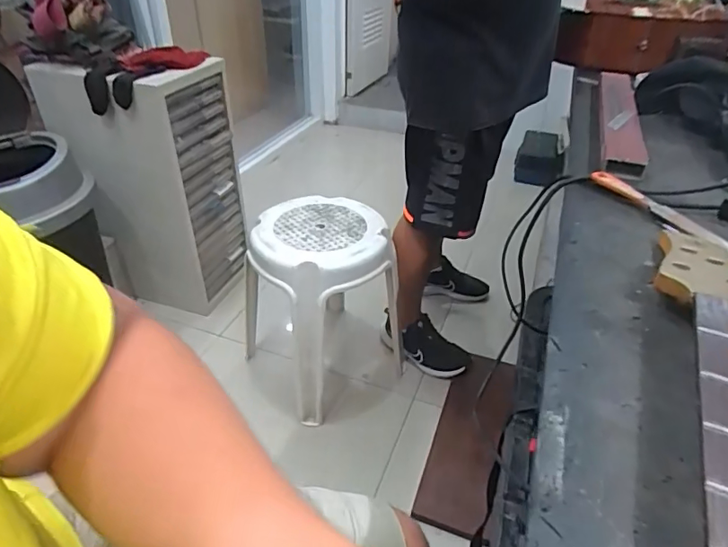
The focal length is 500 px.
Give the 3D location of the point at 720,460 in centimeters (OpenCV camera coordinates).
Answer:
(19.1, 10.0, 27.1)

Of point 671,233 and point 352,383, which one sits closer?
point 671,233

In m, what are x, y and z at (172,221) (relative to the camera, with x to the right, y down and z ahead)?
(-0.547, -0.149, 1.436)

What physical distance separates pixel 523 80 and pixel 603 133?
0.35 metres

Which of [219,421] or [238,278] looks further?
[238,278]

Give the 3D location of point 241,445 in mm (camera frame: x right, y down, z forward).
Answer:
(-62, 87, 256)

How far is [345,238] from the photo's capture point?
1.13 meters

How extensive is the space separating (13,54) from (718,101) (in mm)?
1984

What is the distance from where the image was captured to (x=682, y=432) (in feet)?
1.11

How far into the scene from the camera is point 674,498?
0.986ft

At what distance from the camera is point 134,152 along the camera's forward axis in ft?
4.31

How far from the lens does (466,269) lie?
1630 mm

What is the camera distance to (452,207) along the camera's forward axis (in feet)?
3.61

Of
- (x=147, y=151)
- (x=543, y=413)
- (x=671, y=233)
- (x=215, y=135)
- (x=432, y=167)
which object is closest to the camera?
(x=543, y=413)

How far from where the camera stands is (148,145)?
1.29m

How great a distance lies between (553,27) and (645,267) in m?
0.60

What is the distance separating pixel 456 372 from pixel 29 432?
1.19 m

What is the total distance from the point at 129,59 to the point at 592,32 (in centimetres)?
110.6

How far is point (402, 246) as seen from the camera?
1.29m

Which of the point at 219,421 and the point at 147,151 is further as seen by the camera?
the point at 147,151

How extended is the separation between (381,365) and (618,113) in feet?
2.92

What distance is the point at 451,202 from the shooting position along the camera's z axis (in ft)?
3.59

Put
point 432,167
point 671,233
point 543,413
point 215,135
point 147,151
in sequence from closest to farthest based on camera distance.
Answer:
point 543,413 → point 671,233 → point 432,167 → point 147,151 → point 215,135
